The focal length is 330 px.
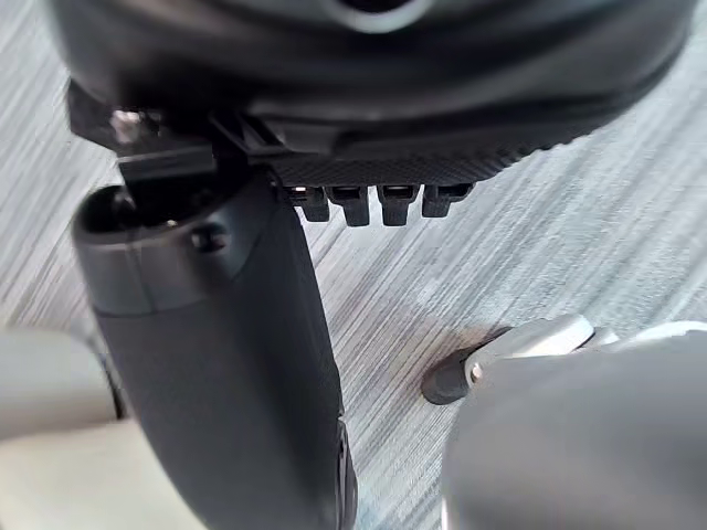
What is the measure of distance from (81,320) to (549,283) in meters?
1.162

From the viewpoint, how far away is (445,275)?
639 mm

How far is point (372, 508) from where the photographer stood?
1.986 feet

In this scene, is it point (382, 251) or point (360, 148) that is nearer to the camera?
point (360, 148)

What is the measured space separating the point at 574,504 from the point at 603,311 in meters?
0.515

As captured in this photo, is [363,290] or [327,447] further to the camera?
[363,290]

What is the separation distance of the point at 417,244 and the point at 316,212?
1.882 ft

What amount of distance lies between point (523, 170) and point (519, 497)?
0.596 m

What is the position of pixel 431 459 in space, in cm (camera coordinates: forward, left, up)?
(59.3, -12.5, -33.6)

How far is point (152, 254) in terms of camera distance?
1.66 inches

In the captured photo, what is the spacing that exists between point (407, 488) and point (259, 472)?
0.653m

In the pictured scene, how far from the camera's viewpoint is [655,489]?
0.126 meters

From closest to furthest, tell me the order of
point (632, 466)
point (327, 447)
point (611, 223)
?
1. point (327, 447)
2. point (632, 466)
3. point (611, 223)

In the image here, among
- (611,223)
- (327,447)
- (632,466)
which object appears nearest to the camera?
(327,447)

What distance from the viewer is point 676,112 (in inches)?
22.31

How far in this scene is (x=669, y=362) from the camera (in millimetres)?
171

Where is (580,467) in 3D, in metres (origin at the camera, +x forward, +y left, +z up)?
(0.148, -0.097, -0.088)

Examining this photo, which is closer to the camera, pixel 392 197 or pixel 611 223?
pixel 392 197

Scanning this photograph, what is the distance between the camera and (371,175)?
6.6 cm

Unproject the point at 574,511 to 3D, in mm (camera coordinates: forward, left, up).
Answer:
(136, -87, -99)

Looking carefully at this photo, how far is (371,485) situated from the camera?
2.018ft

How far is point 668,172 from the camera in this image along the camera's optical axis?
0.556 metres

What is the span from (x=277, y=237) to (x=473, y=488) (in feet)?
0.603
